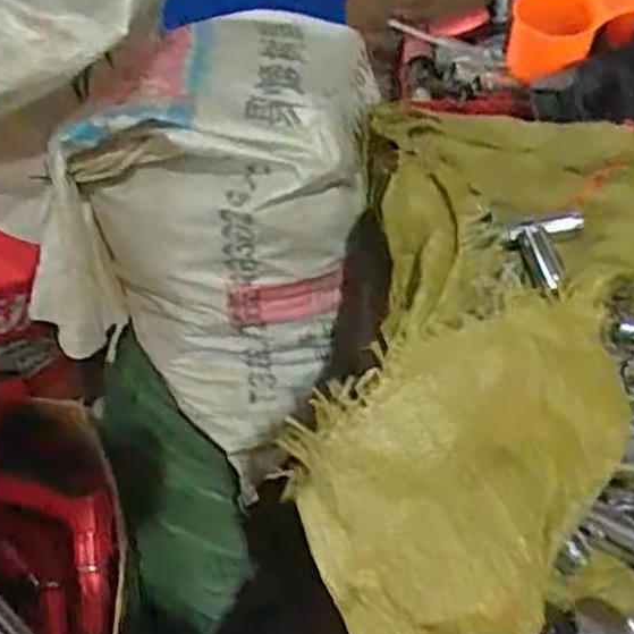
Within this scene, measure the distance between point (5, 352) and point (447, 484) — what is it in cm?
52.6

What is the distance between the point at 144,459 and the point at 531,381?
59.1cm

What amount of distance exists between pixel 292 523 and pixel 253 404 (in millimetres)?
207

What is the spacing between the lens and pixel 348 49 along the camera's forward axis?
0.797m

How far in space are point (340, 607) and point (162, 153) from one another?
37.7 centimetres

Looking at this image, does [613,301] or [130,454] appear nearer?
[613,301]

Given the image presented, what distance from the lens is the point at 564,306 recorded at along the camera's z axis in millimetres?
458

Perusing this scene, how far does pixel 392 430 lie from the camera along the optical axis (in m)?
0.436

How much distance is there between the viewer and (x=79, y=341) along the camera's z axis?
69.1 centimetres

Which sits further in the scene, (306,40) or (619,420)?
(306,40)

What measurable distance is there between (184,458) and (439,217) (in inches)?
17.33

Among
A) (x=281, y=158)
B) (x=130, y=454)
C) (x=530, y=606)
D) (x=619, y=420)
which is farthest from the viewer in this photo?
(x=130, y=454)

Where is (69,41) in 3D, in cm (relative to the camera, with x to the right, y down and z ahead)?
(-15.7, -17.5, 51.7)

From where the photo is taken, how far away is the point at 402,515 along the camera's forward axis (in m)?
0.417

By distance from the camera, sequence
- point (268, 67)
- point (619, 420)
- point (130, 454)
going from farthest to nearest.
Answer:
point (130, 454), point (268, 67), point (619, 420)

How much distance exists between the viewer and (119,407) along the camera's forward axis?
0.914m

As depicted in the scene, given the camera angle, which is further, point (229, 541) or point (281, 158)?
point (229, 541)

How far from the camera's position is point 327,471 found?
45.1cm

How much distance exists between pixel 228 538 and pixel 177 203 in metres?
0.440

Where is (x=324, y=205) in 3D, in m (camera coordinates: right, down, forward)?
(0.006, -0.090, 0.663)

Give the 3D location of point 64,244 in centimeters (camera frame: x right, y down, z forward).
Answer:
(-20.9, -6.0, 67.2)

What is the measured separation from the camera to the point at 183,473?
0.892 meters

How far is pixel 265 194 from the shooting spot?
0.627 meters
